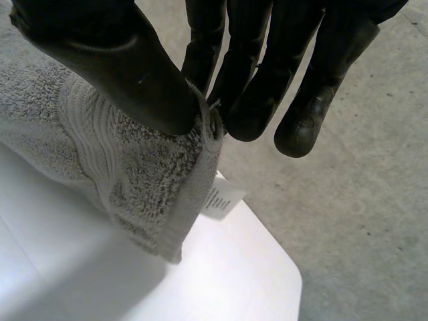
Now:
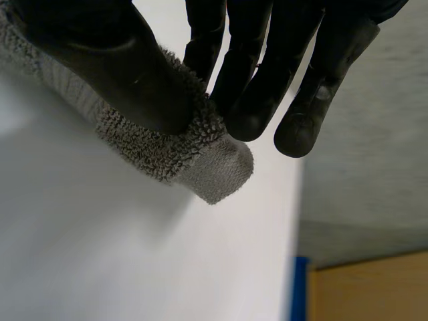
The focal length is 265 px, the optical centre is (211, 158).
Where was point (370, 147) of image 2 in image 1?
[370, 310]
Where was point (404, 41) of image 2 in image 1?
[372, 221]
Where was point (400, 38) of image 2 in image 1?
[368, 219]
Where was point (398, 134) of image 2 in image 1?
[393, 299]
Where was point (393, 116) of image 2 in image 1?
[383, 282]
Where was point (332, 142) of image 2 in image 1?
[332, 302]
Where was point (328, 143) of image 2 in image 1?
[328, 303]
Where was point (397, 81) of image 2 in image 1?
[377, 252]
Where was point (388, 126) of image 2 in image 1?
[381, 290]
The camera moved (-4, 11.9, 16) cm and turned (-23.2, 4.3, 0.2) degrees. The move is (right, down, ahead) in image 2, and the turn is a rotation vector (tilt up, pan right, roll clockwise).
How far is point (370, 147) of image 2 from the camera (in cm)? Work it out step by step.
Same point in image 1: (370, 310)
Lens distortion: small
With the camera's turn undone = (370, 310) rotated by (23.2, -4.3, -0.2) degrees = (327, 185)
Parallax in x = 327 - 370 = -43 px
Pixels from centre = 327 - 211 = 116 px
Depth = (focal length * move right - pixels from centre * move ahead) / parallax = (265 * (-4) - 116 * 16) / (-43) = (-1060 - 1856) / (-43) = -2916 / (-43) = 67.8 cm
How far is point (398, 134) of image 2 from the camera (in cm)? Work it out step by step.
Same point in image 1: (393, 299)
Lens distortion: small
With the camera's turn undone = (393, 299) rotated by (23.2, -4.3, -0.2) degrees = (347, 177)
Parallax in x = 347 - 398 = -51 px
Pixels from centre = 347 - 211 = 136 px
Depth = (focal length * move right - pixels from centre * move ahead) / parallax = (265 * (-4) - 136 * 16) / (-51) = (-1060 - 2176) / (-51) = -3236 / (-51) = 63.5 cm
